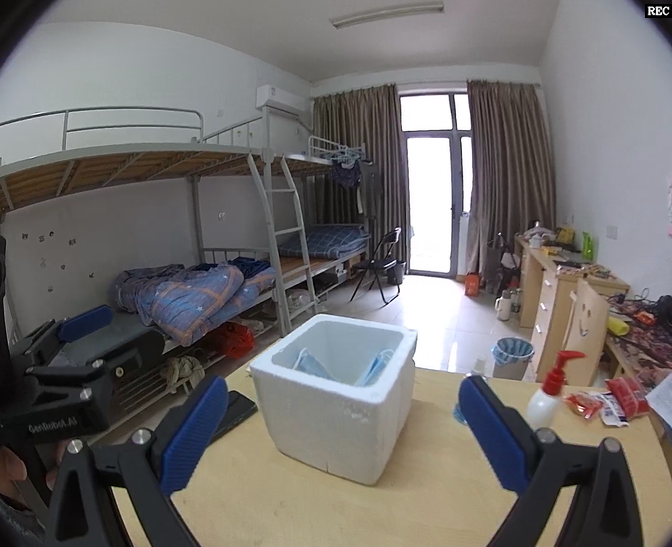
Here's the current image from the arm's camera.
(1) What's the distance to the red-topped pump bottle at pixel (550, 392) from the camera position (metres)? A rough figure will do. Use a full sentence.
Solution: From the viewpoint of this photo, the red-topped pump bottle at pixel (550, 392) is 0.23 m away.
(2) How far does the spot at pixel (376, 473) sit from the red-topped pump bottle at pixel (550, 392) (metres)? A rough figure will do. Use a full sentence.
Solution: Measured in 3D, the distance from the red-topped pump bottle at pixel (550, 392) to the spot at pixel (376, 473) is 0.23 m.
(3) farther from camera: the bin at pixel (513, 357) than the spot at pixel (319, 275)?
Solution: no
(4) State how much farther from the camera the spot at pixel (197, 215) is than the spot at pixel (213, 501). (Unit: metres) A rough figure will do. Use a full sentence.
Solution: The spot at pixel (197, 215) is farther from the camera than the spot at pixel (213, 501) by 2.15 m.
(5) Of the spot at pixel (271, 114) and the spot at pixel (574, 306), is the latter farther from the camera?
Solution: no
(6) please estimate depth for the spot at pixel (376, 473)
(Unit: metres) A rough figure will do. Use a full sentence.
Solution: The camera is separated from the spot at pixel (376, 473) by 0.28 m.
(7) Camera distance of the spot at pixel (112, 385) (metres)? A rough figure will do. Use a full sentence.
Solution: Seen from the camera, the spot at pixel (112, 385) lies at a depth of 0.10 m.
